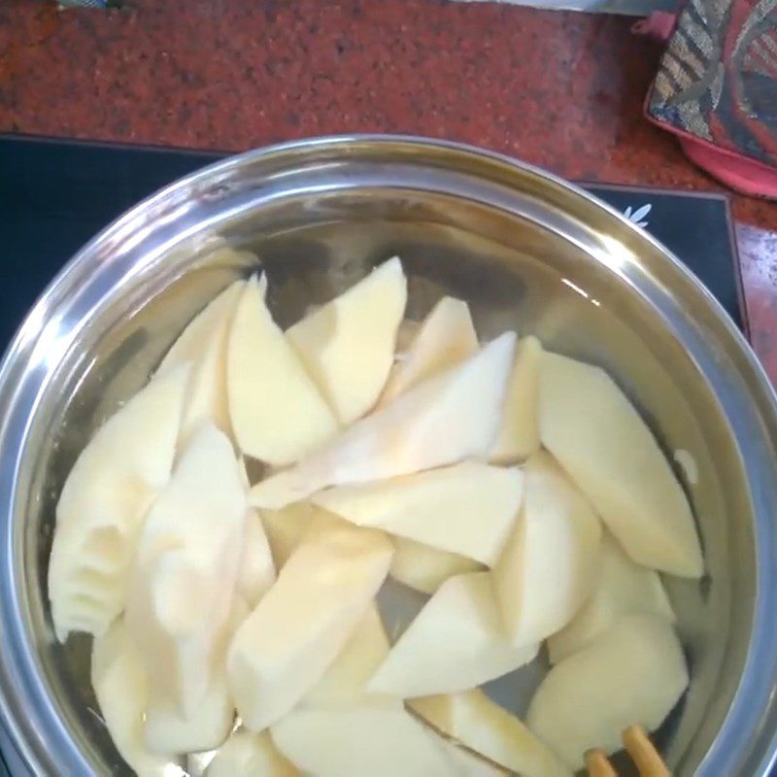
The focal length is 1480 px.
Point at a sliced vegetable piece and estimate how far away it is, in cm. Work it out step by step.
Location: (187, 576)
Edge pixels: (176, 751), (208, 424)
Size in pixels = sqrt((208 - 176)^2 + (751 - 424)^2) = 329 px
Actual size ≈ 10.5 cm
Distance from the camera = focal length * actual size / size in pixels = 1480 * 10.5 / 329 = 47.2 cm
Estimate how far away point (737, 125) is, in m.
0.570
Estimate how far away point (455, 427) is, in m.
0.502
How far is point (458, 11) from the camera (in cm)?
60.5
